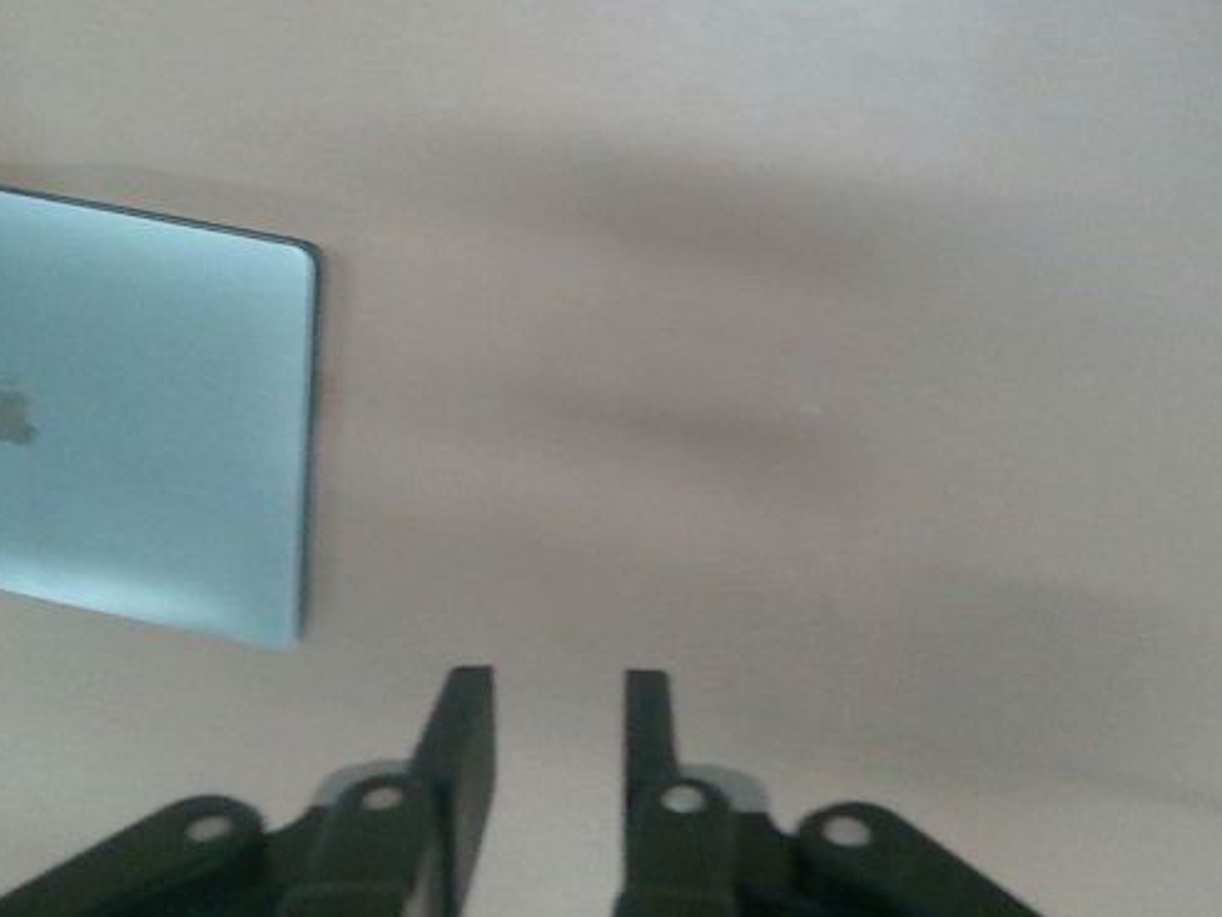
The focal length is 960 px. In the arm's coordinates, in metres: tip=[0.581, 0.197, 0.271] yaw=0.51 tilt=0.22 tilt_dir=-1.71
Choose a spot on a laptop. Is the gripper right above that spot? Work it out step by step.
Laptop: at (78, 403)
Where the gripper would land: (676, 340)
Error right in the picture ~ -0.287 m
Error up in the picture ~ -0.034 m
Picture right, in the arm's axes = (cos(yaw), sin(yaw)) = (cos(0.51), sin(0.51)) = (0.873, 0.488)
Picture up, in the arm's axes = (-sin(yaw), cos(yaw)) = (-0.488, 0.873)
Move = error right * picture right + error up * picture up = -0.287 * (0.873, 0.488) + (-0.034) * (-0.488, 0.873) = (-0.234, -0.170) m
Goal = tip + move = (0.581, 0.197) + (-0.234, -0.170) = (0.347, 0.027) m
Distance to move = sqrt((-0.234)**2 + (-0.170)**2) = 0.289 m
Lined up (within 0.02 m)? 0.289 >= 0.02, so no
